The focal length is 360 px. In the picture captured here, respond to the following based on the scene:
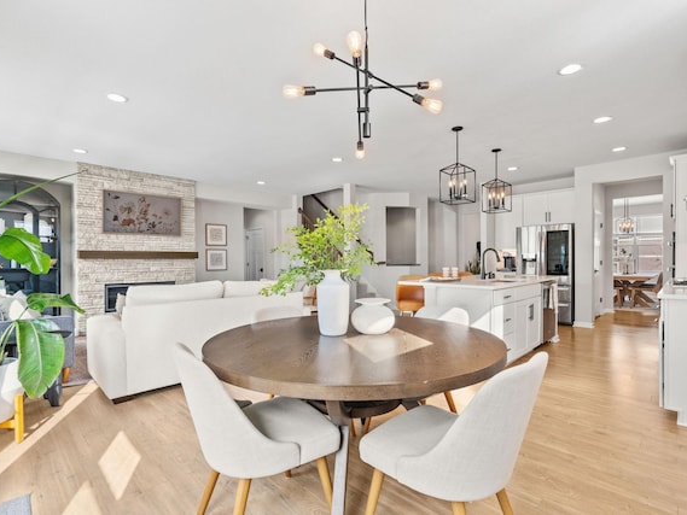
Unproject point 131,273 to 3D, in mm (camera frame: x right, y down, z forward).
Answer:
(-3500, 258, 5958)

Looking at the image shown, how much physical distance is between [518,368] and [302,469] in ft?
4.41

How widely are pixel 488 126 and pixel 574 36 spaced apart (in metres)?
1.59

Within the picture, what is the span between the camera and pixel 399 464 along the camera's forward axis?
1.15 meters

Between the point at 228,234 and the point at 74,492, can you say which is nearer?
the point at 74,492

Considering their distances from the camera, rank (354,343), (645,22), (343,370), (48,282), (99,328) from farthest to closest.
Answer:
(48,282), (99,328), (645,22), (354,343), (343,370)

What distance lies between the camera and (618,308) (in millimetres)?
7360

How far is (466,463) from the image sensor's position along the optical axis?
3.45 ft

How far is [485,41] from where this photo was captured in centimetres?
233

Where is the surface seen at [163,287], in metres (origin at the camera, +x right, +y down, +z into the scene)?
(-1.54, 0.26, 3.09)

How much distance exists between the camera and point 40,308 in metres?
2.16

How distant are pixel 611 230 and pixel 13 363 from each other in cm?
820

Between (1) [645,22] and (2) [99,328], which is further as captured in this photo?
(2) [99,328]

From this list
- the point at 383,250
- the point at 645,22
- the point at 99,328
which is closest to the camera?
the point at 645,22

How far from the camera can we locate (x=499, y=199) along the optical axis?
14.9 feet

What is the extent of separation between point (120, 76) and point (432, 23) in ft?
7.83

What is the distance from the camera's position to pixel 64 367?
3.11 meters

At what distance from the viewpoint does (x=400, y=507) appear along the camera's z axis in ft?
5.08

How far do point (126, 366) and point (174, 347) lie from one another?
76.6 inches

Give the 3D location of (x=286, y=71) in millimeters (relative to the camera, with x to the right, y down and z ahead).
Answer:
(-432, -1422, 2743)

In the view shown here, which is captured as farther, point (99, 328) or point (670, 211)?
point (670, 211)

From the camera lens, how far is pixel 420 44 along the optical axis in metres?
2.36

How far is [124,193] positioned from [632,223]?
11.2m
